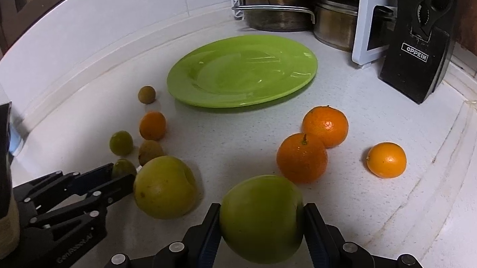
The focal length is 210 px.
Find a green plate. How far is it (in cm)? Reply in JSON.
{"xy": [242, 71], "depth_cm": 28.8}
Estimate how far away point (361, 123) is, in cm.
21.3
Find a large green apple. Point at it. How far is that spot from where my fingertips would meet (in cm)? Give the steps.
Where the fingertips would meet: at (265, 209), depth ≈ 12.9 cm
Large green apple: at (260, 214), depth ≈ 9.0 cm
Ahead = object depth − fingertip depth = 9.0 − 12.9 = -3.9 cm
Right of the fingertips ≈ -0.2 cm
Down from the fingertips ≈ -0.9 cm
Straight-line distance = √(ahead² + right² + down²) = √((-3.9)² + (-0.2)² + (-0.9)²) = 4.0 cm
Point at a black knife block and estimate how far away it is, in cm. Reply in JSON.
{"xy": [415, 64], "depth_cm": 20.9}
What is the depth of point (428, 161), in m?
0.174
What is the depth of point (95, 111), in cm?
27.6
